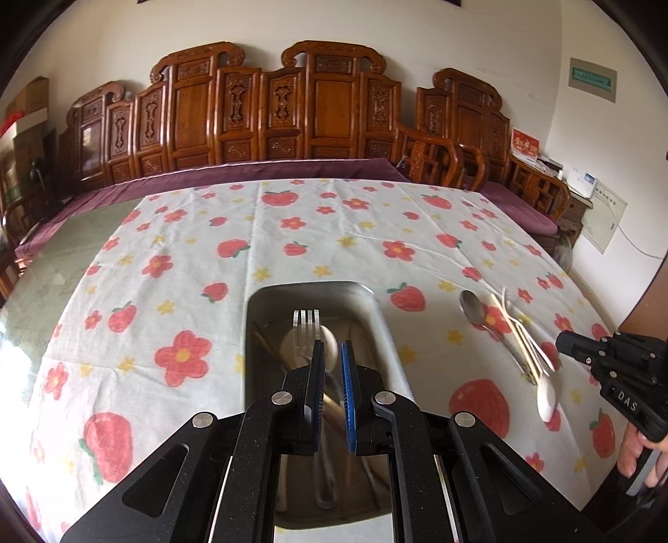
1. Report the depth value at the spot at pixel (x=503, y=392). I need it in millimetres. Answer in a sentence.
The distance between the camera and the spot at pixel (x=503, y=392) comes out to 223 mm.
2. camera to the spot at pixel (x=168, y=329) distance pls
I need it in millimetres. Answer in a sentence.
The distance between the lens and the spot at pixel (x=168, y=329) is 251 mm.
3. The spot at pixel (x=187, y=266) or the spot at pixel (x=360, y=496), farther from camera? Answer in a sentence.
Out of the spot at pixel (x=187, y=266) and the spot at pixel (x=360, y=496), the one further from the camera is the spot at pixel (x=187, y=266).
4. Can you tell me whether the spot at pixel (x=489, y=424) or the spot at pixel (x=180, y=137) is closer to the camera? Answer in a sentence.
Of the spot at pixel (x=489, y=424) and the spot at pixel (x=180, y=137), nearest the camera position is the spot at pixel (x=489, y=424).
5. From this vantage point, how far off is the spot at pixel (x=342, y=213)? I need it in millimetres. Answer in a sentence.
In this image, the depth of the spot at pixel (x=342, y=213) is roughly 479 mm.
